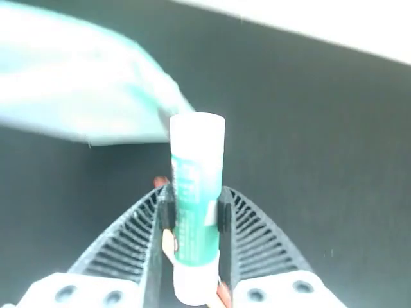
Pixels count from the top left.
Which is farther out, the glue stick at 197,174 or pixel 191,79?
Pixel 191,79.
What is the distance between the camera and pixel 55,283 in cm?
The camera is 7.6 cm from pixel 55,283.
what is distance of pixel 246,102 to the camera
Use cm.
Maybe 36.7 cm.
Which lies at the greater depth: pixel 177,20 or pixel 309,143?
Pixel 177,20 is more distant.
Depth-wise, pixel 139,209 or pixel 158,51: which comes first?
Closer: pixel 139,209
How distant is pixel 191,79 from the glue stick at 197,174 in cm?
approx 28.2 cm
